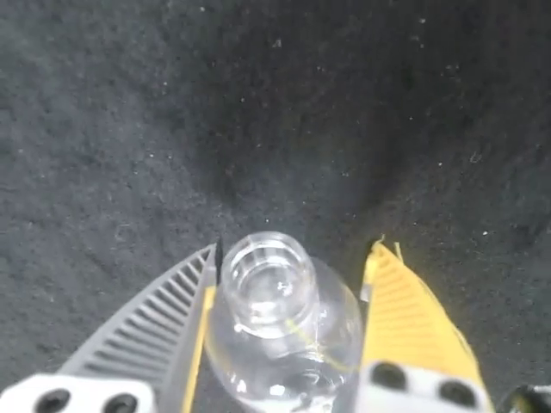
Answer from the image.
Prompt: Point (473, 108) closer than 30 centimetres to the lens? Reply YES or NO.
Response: YES.

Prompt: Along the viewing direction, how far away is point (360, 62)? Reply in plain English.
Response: It's roughly 11.8 centimetres from the lens.

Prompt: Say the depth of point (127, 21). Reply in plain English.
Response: Roughly 10.9 centimetres from the viewpoint.

